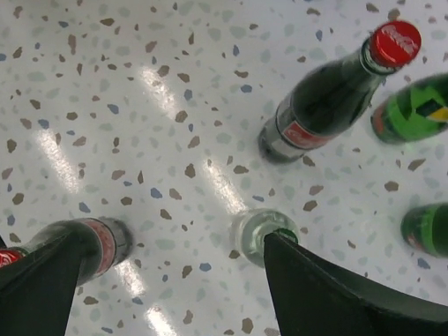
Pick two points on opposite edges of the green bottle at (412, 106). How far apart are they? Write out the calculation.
True size ≈ 6.4 cm
Edge pixels: (406, 87), (423, 139)
Size in the image = √((423 − 406)² + (139 − 87)²) = 55 px
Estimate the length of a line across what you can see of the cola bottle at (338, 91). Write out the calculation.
True size ≈ 5.0 cm
Edge pixels: (316, 68), (360, 113)
Size in the image = √((360 − 316)² + (113 − 68)²) = 63 px
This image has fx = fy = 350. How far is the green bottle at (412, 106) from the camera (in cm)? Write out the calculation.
Depth = focal length × true size ÷ size in the image = 350 × 6.4 ÷ 55 = 40.7 cm
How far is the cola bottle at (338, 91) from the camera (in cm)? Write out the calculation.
Depth = focal length × true size ÷ size in the image = 350 × 5.0 ÷ 63 = 27.8 cm
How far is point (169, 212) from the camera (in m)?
0.480
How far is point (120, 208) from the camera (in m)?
0.484
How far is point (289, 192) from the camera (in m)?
0.473
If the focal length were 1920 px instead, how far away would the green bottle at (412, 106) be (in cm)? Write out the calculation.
Depth = focal length × true size ÷ size in the image = 1920 × 6.4 ÷ 55 = 223.4 cm
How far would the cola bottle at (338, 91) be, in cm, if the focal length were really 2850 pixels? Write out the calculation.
Depth = focal length × true size ÷ size in the image = 2850 × 5.0 ÷ 63 = 226.2 cm
